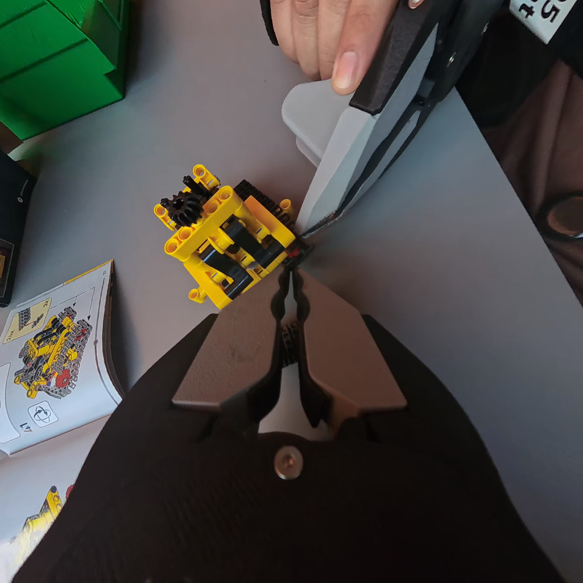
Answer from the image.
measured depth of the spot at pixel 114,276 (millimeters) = 199
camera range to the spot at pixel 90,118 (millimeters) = 268
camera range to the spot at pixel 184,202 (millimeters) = 98
